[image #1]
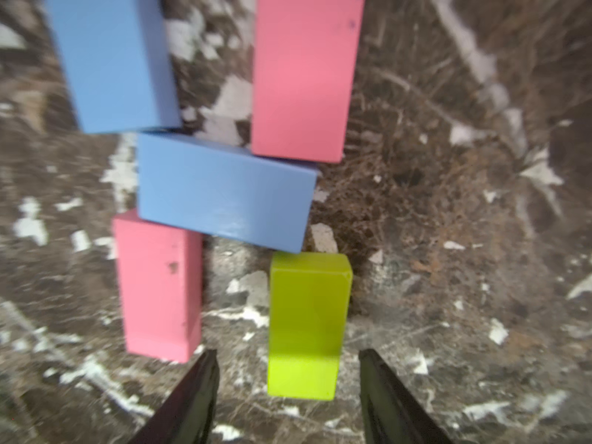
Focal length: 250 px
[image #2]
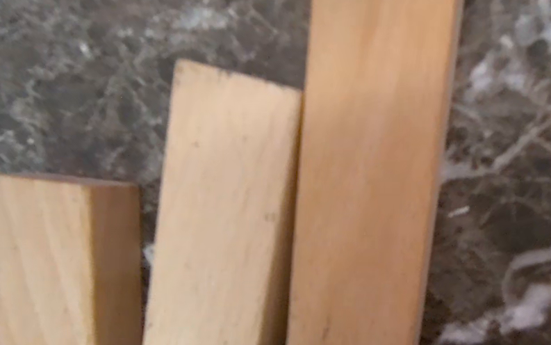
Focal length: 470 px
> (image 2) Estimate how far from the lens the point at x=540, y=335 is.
81 mm
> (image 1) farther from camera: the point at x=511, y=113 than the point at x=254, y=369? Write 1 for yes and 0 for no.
0
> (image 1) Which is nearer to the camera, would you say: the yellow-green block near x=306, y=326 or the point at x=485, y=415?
The yellow-green block near x=306, y=326
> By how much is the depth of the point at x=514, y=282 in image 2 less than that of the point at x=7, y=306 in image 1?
43 mm
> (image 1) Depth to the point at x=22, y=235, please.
112 mm
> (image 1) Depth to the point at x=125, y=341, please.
128 mm
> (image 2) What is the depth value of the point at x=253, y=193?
92 mm
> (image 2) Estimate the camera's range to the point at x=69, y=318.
110 mm
